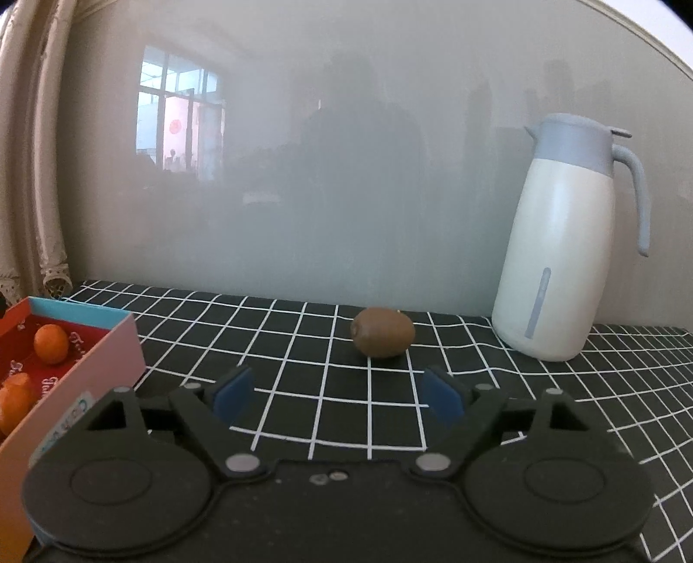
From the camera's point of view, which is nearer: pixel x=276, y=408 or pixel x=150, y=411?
Pixel x=150, y=411
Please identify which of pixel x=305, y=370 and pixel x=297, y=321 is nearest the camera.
Pixel x=305, y=370
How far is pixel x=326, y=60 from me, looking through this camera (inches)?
12.8 inches
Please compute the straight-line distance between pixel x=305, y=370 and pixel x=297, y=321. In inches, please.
3.6 inches
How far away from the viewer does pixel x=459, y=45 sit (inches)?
11.7 inches
